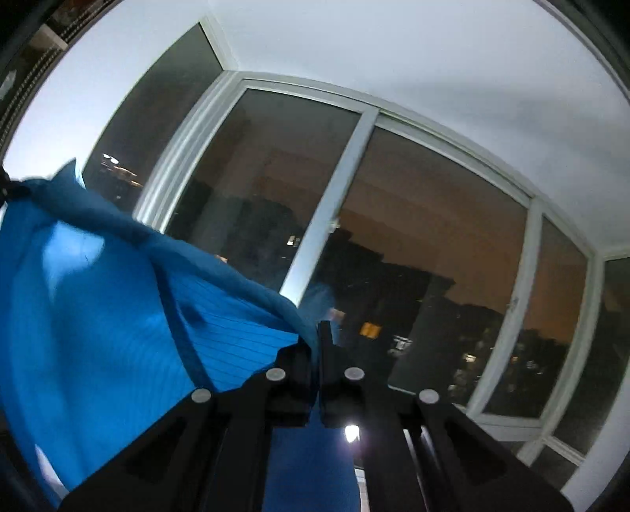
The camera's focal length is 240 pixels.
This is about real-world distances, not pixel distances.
The segment joining point x=397, y=112 and point x=285, y=407 has a length of 108.6 cm.
The segment joining point x=292, y=245 and point x=291, y=383 has a length of 78.6 cm.
The segment joining point x=501, y=373 and point x=343, y=414 has a length of 108.0 cm.
